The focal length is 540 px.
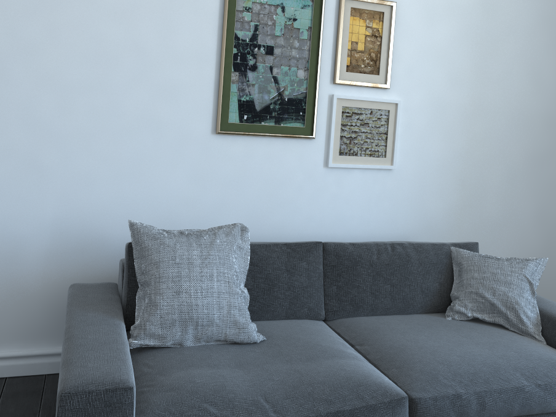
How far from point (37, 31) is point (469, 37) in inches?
95.6

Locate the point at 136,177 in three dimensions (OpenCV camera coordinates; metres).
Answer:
(-0.71, -0.16, 2.71)

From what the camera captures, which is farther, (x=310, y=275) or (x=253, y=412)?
(x=310, y=275)

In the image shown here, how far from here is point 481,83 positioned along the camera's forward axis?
3300 mm

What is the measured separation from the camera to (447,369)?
220cm

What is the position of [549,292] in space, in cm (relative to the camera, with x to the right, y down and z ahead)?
(181, 55, 375)

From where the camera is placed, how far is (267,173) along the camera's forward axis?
116 inches

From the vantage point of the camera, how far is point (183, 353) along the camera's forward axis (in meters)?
2.14

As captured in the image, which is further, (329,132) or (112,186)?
(329,132)

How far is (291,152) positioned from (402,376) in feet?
4.27

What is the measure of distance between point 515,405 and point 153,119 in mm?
1996

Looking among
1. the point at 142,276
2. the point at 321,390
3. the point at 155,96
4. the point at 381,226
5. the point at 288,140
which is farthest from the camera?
the point at 381,226

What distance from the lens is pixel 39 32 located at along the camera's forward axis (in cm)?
244

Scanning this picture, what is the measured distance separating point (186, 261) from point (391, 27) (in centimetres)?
178

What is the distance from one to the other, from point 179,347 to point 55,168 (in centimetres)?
107

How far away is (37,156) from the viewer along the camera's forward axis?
2.54 metres

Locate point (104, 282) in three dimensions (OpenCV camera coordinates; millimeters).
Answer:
(-818, 346, 2592)

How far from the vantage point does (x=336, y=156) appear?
3044mm

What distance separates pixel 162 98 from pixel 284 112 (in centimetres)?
66

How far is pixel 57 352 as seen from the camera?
2712mm

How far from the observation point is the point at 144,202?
2746mm

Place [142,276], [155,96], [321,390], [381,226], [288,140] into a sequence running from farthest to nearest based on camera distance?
[381,226]
[288,140]
[155,96]
[142,276]
[321,390]

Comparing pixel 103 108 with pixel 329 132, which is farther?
pixel 329 132
